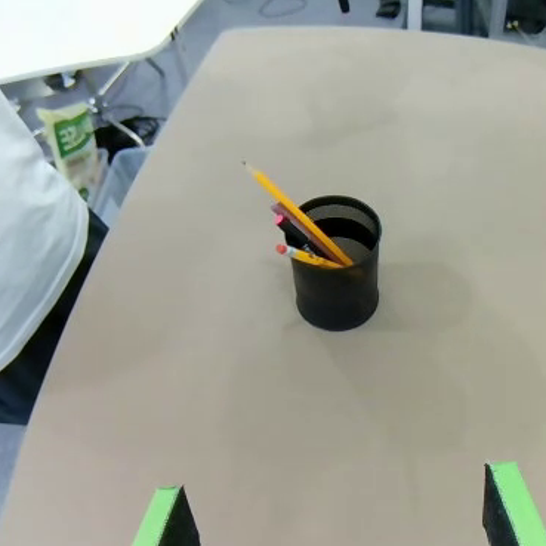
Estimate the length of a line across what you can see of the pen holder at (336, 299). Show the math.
True size: about 12.6 cm
Edge pixels: (333, 330), (338, 196)
Size in pixels = sqrt((338 - 333)^2 + (330 - 196)^2) = 134 px
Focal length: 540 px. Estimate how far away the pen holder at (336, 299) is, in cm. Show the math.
Distance from the camera = focal length * true size / size in pixels = 540 * 12.6 / 134 = 50.8 cm
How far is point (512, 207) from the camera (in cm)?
58.6
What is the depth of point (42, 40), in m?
0.914
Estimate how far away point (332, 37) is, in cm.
79.1
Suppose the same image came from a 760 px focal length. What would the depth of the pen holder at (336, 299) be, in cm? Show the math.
Distance from the camera = focal length * true size / size in pixels = 760 * 12.6 / 134 = 71.5 cm
